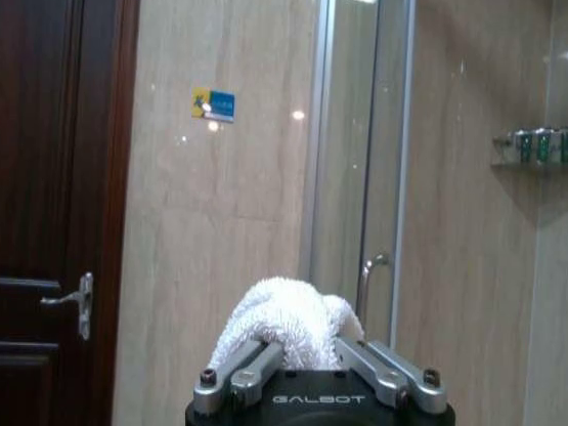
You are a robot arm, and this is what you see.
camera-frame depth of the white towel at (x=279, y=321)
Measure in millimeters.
165 millimeters
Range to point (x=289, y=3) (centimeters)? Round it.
104 centimeters
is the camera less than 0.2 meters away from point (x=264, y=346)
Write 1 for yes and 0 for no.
1
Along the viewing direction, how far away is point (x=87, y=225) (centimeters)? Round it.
102 centimeters
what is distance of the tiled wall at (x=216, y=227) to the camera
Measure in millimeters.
990 millimeters
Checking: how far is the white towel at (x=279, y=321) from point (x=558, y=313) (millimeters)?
1308 millimeters
